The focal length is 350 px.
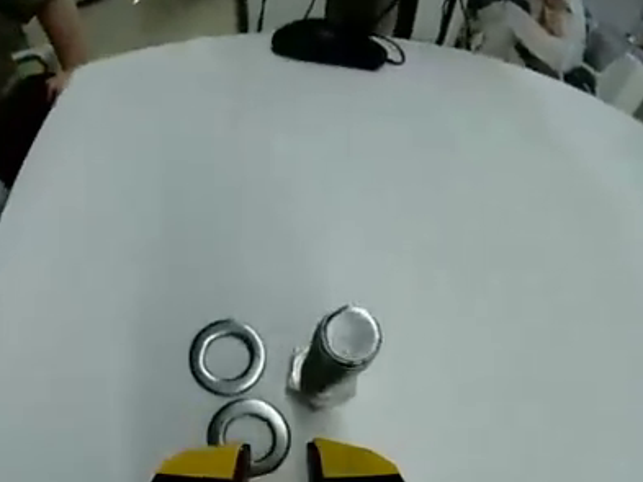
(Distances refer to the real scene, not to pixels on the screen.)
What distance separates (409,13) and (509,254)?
1.954 feet

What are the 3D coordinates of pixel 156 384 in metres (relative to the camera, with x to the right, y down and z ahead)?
(-0.076, 0.067, 0.138)

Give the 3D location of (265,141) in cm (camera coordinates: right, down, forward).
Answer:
(-3.7, -7.1, 23.6)

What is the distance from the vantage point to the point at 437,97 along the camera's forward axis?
12.09 inches

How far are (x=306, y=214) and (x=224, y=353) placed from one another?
93 mm

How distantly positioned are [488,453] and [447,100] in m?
0.298

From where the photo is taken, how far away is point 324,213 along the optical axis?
20.5 cm

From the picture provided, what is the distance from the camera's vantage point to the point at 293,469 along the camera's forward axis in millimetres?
126

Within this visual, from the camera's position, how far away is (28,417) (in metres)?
0.113

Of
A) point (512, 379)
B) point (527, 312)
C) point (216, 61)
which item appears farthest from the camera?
point (216, 61)

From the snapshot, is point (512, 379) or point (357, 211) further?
point (357, 211)

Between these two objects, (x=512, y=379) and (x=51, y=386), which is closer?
(x=51, y=386)

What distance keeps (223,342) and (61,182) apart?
178 mm

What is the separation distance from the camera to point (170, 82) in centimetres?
27.6

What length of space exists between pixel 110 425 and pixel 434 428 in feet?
0.514

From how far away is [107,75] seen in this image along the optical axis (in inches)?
11.25

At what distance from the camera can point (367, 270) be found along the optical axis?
0.187 m

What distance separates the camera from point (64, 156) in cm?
21.6

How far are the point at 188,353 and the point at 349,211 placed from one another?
0.122m

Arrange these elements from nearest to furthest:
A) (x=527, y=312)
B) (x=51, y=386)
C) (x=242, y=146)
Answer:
(x=51, y=386)
(x=527, y=312)
(x=242, y=146)

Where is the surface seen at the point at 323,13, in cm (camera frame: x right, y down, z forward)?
(6.5, -126.3, 161.9)

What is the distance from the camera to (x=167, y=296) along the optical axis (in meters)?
0.163
